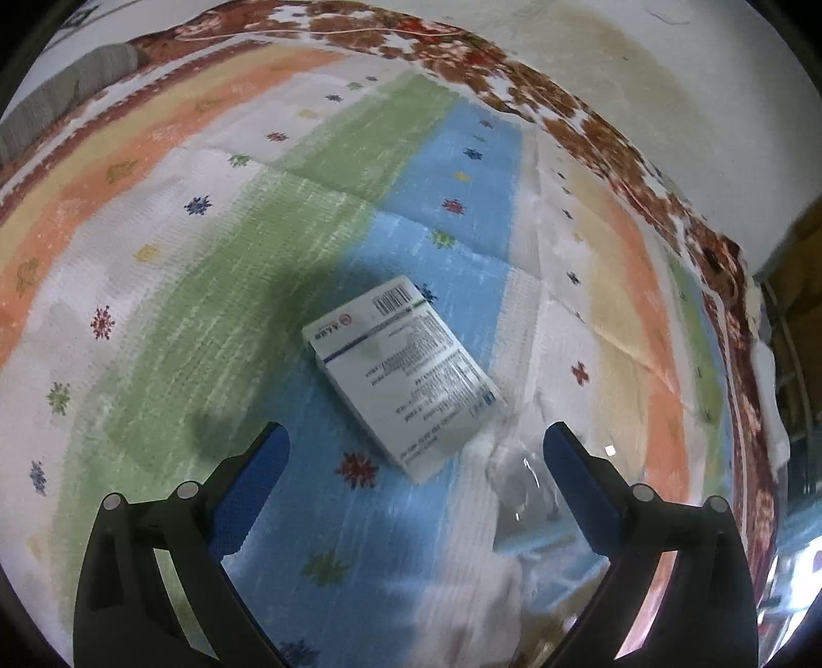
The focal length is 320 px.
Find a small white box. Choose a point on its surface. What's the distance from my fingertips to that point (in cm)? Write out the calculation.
Where the fingertips would meet: pixel (415, 422), depth ≈ 13.1 cm
Small white box: pixel (386, 351), depth ≈ 16.2 cm
Forward = object depth - fingertip depth = 16.2 - 13.1 = 3.1 cm
Right of the fingertips ≈ -1.5 cm
Down from the fingertips ≈ -2.9 cm
Total distance = √(forward² + right² + down²) = √(3.1² + (-1.5)² + (-2.9)²) = 4.5 cm
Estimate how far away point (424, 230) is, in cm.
23.8
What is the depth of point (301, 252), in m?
0.194
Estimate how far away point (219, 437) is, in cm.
13.1
